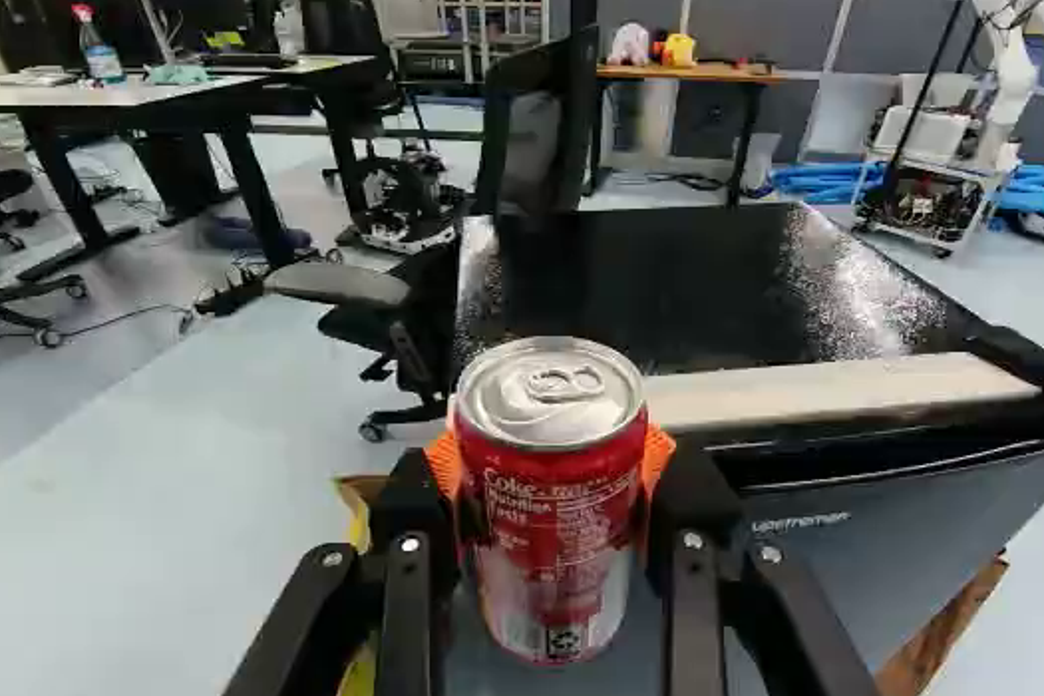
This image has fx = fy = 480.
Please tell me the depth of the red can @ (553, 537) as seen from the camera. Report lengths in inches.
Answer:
5.5
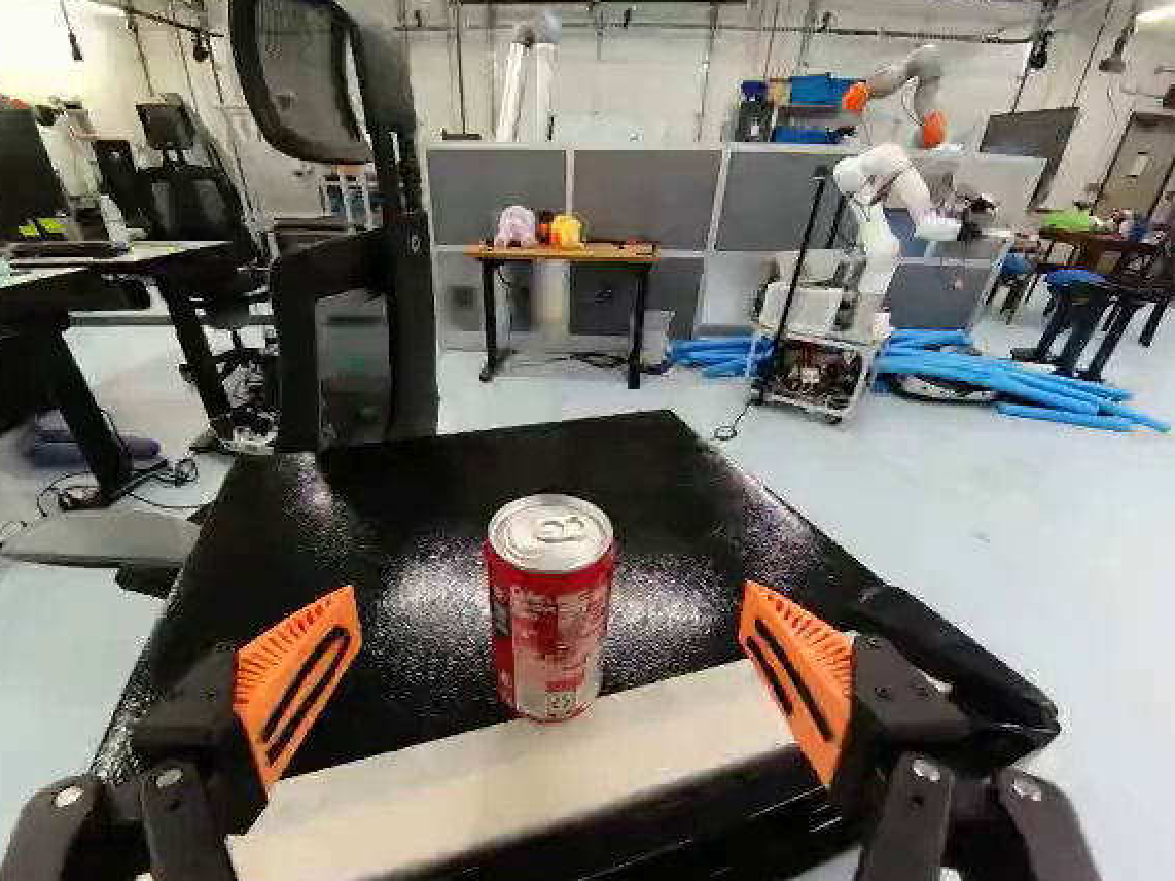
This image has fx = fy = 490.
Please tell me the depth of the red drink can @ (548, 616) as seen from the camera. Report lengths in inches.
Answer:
8.2
